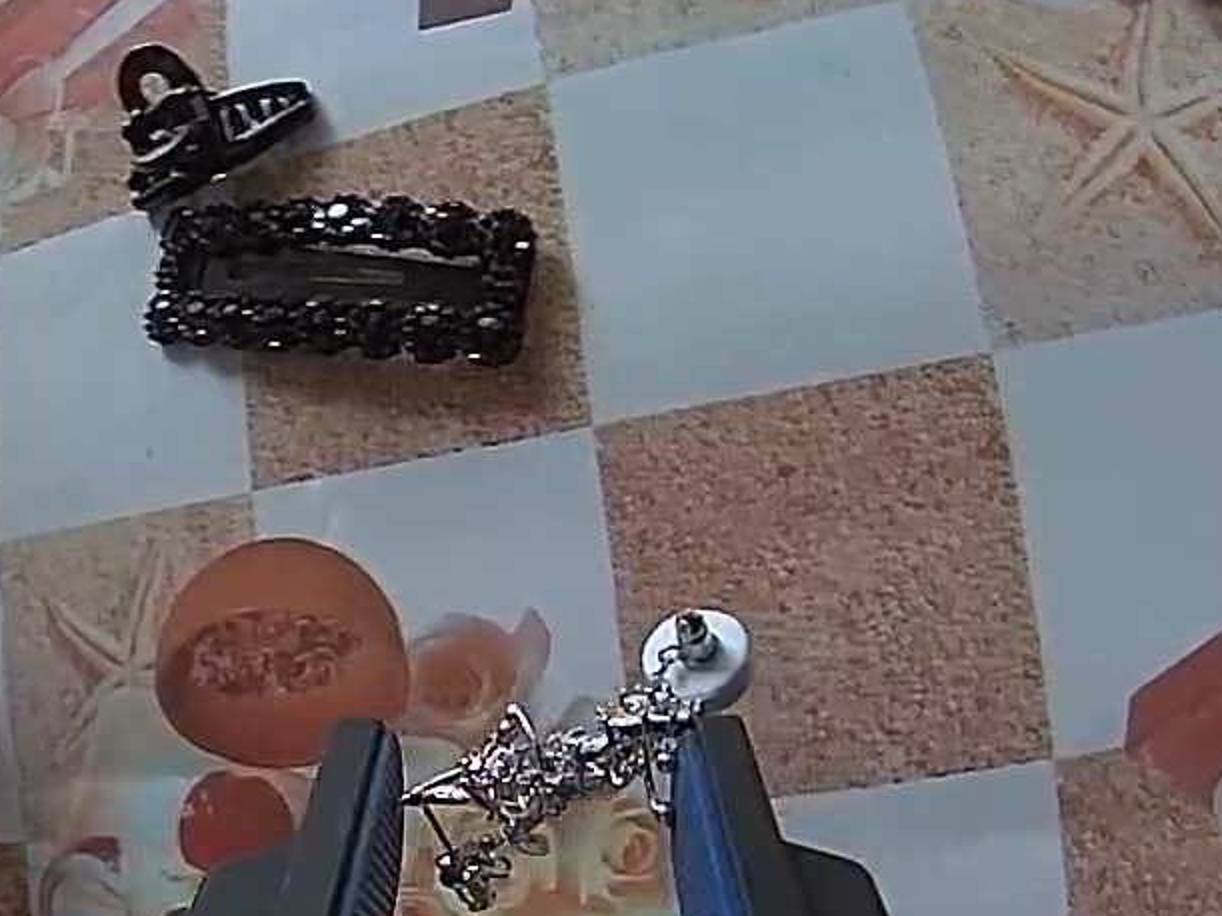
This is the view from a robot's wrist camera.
### If the robot turned its wrist camera as little as possible so that the black clip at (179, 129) just slipped out of view, would it turn left or right?
right

### Which of the black beaded barrette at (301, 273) or the black clip leaves more empty space between itself and the bottom of the image?
the black clip

### If y grows downward from the top of the photo, does the black beaded barrette have a smaller y than the black clip?
no

